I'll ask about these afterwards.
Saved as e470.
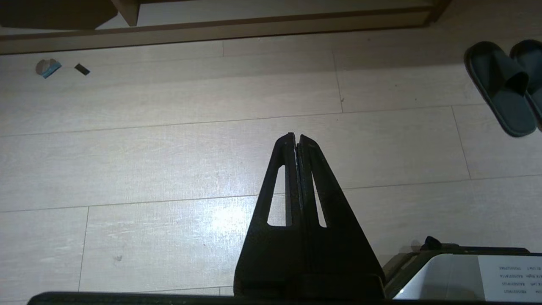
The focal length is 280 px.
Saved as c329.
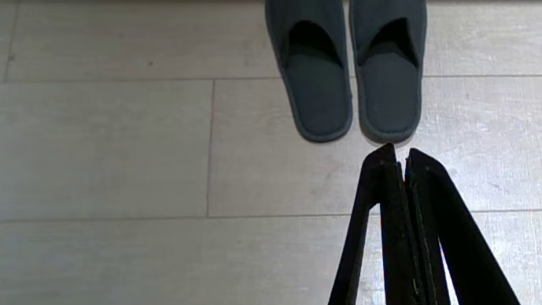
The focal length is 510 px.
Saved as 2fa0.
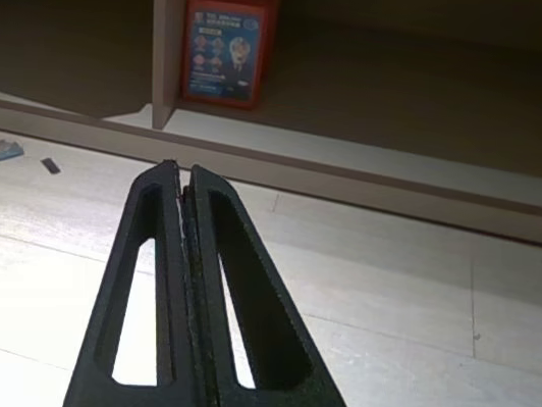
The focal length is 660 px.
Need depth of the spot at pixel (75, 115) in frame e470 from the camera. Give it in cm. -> Roughly 72.1 cm
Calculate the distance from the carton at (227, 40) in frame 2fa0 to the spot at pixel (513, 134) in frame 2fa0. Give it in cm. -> Roughly 50.4 cm
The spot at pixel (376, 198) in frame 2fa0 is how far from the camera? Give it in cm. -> Roughly 113.0 cm
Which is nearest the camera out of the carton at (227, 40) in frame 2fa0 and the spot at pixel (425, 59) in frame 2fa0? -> The carton at (227, 40) in frame 2fa0
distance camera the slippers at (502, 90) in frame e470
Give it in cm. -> Roughly 70.3 cm
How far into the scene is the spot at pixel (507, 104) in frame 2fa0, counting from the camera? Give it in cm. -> Roughly 127.7 cm
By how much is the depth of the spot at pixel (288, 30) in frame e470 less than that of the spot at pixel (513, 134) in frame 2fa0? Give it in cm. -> 46.0 cm
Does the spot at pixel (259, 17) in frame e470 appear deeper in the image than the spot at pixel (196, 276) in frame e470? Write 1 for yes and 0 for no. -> 1
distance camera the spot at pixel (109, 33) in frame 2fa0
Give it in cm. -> Roughly 132.1 cm
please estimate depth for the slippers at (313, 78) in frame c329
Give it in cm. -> Roughly 70.3 cm
